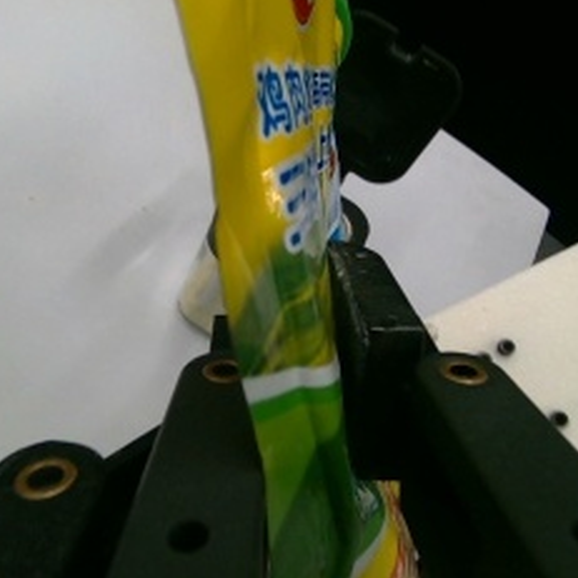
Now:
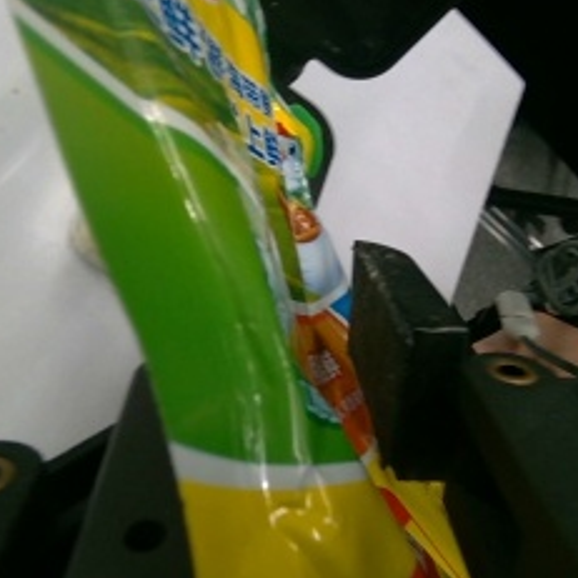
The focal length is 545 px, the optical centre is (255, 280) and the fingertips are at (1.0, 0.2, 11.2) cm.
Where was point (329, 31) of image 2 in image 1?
[356, 152]
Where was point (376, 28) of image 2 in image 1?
[389, 145]
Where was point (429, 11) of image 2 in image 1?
[427, 129]
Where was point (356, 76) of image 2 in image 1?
[381, 180]
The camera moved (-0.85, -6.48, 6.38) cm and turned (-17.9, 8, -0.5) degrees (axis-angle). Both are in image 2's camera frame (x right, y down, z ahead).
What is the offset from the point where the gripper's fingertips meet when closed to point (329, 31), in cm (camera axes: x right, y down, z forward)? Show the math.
Match in image 1: (356, 152)
Lens distortion: small
With the camera's turn undone = (356, 152) rotated by (17.9, -8, 0.5) degrees = (288, -44)
Shift in y = -44 - 31 = -75 px
Pixels from centre = -44 - 280 = -324 px
Depth = (focal length * move down - pixels from centre * move ahead) / shift = (545 * (-6.48) - (-324) * 6.38) / (-75) = (-3531.6 - (-2067.12)) / (-75) = -1464.48 / (-75) = 19.5 cm
Right of the camera = (x - centre x) * depth / focal length = (329 - 255) * 19.5 / 545 = 2.6 cm
Down from the camera = (y - centre y) * depth / focal length = (31 - 280) * 19.5 / 545 = -8.9 cm
From the fingertips = (right, down, depth) - fingertips = (2.6, -8.9, 19.5) - (1.0, 0.2, 11.2) = (1.6, -9.1, 8.3) cm
Between the fingers? no
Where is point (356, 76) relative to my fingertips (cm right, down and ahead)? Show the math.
Match in image 1: (381, 180)
Lens distortion: small
With the camera's turn undone = (381, 180) rotated by (17.9, -8, 0.5) degrees = (314, -8)
Shift in y = -8 - 76 = -84 px
Pixels from centre = -8 - 280 = -288 px
Depth = (focal length * move down - pixels from centre * move ahead) / shift = (545 * (-6.48) - (-288) * 6.38) / (-84) = (-3531.6 - (-1837.44)) / (-84) = -1694.16 / (-84) = 20.2 cm
Right of the camera = (x - centre x) * depth / focal length = (356 - 255) * 20.2 / 545 = 3.7 cm
Down from the camera = (y - centre y) * depth / focal length = (76 - 280) * 20.2 / 545 = -7.6 cm
From the fingertips = (right, down, depth) - fingertips = (3.7, -7.6, 20.2) - (1.0, 0.2, 11.2) = (2.7, -7.8, 9.0) cm
Between the fingers? no
